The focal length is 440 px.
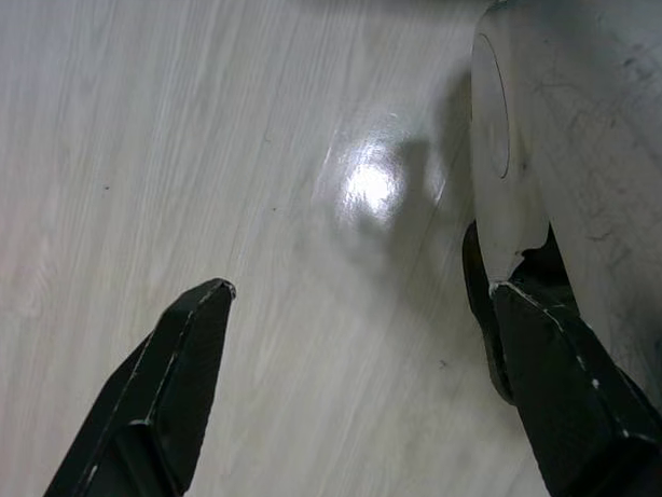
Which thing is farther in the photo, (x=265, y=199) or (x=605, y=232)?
(x=265, y=199)

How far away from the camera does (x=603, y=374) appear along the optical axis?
0.231 feet

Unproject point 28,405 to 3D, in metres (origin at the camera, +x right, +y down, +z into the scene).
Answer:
(-0.374, 0.195, 0.548)

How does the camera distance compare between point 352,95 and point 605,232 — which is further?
point 352,95

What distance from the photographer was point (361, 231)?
0.46 m

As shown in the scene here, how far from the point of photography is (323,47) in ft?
1.43

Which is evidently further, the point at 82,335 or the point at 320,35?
the point at 82,335

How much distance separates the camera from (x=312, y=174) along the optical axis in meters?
0.46

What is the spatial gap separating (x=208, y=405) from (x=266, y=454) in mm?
474

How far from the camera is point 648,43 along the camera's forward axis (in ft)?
0.34

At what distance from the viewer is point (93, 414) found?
0.224ft

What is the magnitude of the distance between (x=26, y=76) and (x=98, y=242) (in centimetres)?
19.6

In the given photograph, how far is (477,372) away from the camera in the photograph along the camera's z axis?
466 millimetres

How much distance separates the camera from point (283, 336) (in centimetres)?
48.9

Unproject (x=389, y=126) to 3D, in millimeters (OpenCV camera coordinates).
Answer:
(59, -122, 441)

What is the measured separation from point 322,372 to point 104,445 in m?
0.44

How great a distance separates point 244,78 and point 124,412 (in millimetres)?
434

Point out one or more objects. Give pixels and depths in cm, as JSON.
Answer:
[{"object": "floor", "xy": [206, 153], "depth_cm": 46.7}]
